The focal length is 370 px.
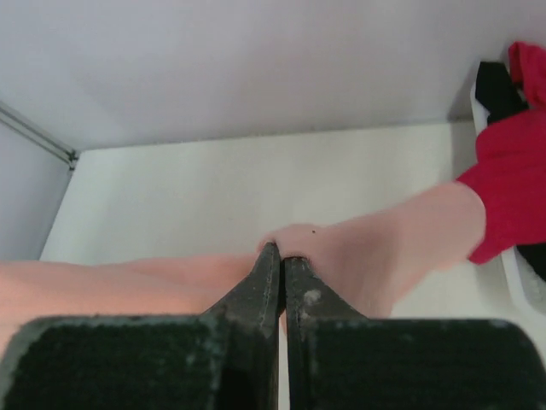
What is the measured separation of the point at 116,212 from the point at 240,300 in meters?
0.77

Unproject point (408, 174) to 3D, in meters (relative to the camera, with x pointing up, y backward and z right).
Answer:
(0.050, -0.597, 0.223)

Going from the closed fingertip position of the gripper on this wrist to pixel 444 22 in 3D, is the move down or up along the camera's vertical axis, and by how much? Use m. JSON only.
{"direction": "up", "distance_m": 0.252}

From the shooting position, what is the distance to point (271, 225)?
0.64m

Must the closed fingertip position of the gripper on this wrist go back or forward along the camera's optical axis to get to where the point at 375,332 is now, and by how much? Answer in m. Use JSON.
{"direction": "back", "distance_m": 0.116}

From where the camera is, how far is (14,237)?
84.4cm

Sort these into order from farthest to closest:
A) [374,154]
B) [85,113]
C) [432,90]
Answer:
[85,113], [374,154], [432,90]

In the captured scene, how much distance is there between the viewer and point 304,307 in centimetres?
8.1

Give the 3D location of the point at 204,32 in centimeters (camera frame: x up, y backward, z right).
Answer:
(25.1, -53.8, -10.0)

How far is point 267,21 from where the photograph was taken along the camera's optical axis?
0.50m

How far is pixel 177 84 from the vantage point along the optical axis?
2.133 ft

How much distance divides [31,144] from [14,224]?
0.631 feet

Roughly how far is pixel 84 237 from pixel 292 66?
22.02 inches

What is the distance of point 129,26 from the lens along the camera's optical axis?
54.9cm

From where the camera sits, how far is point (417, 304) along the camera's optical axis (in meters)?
0.51

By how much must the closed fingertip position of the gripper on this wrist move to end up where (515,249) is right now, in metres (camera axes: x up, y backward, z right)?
(-0.035, -0.271, 0.282)

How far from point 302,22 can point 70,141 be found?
665 millimetres

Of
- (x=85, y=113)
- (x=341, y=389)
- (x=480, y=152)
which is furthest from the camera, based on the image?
(x=85, y=113)

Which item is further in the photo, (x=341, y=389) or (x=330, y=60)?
(x=330, y=60)

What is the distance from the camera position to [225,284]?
0.18m

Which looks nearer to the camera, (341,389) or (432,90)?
(341,389)

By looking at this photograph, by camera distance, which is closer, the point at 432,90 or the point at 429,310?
the point at 429,310

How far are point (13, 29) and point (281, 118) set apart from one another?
45.3 centimetres

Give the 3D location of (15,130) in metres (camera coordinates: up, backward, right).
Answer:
(0.169, -0.845, -0.584)

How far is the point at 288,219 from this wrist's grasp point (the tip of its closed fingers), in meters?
0.49

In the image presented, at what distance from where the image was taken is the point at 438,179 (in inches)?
22.67

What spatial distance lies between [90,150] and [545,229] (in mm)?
915
